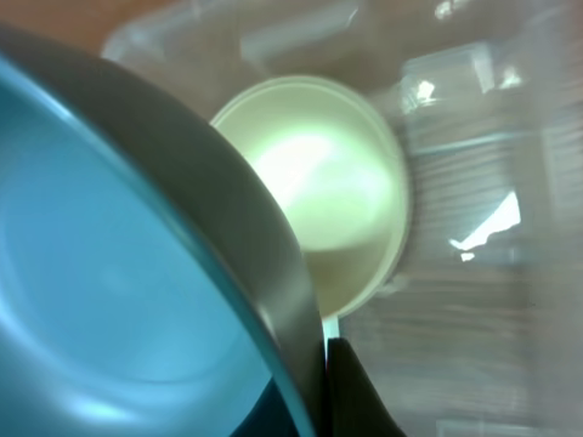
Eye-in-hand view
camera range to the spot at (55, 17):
57.6 cm
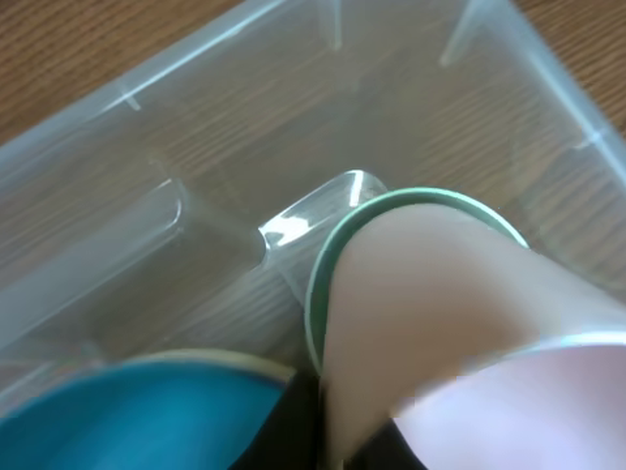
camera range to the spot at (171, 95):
24.7 cm
